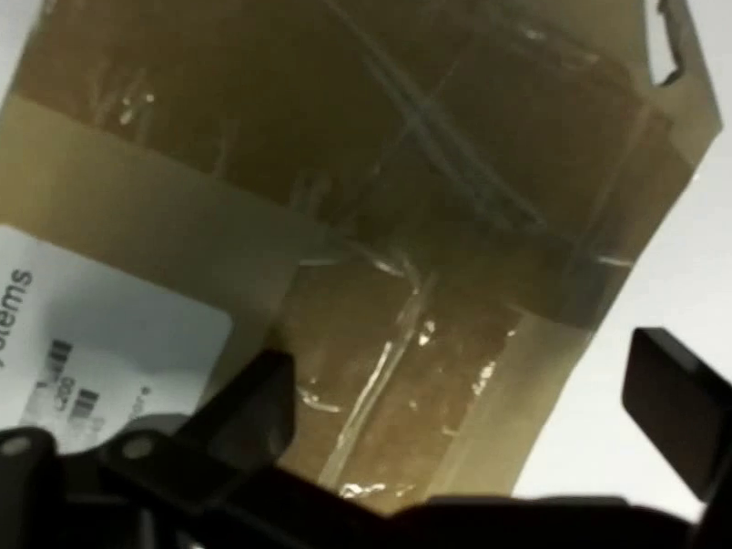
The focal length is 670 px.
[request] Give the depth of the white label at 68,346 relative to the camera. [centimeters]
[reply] That's 14.2 centimeters.
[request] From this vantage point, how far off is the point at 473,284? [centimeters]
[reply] Its depth is about 16.0 centimeters.
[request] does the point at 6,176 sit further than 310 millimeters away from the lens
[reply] No.
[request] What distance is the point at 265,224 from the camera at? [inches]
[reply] It's about 5.7 inches away.
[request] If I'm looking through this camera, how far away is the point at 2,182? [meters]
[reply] It's roughly 0.133 meters from the lens.
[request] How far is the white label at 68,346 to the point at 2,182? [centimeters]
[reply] It's about 3.7 centimeters.
